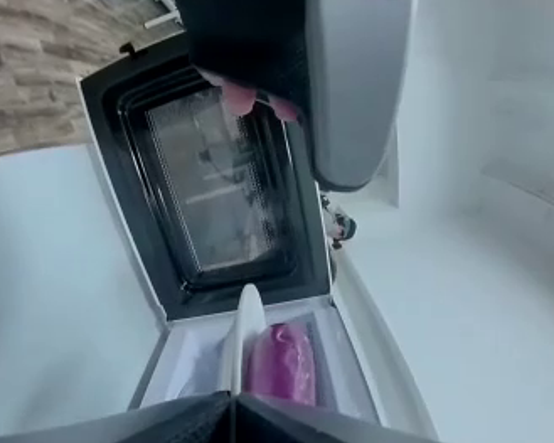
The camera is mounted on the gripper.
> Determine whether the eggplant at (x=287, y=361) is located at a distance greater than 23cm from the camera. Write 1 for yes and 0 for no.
0
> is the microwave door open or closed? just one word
open
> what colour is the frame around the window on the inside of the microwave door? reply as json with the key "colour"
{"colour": "black"}
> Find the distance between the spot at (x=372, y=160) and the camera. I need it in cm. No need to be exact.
9cm
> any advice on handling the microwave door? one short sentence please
move it gently along its hinge and don't push down on it while it's open.
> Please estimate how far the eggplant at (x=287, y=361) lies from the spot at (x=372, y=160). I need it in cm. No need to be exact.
12cm
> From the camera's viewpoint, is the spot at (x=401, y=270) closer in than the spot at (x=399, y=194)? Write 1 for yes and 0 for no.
1
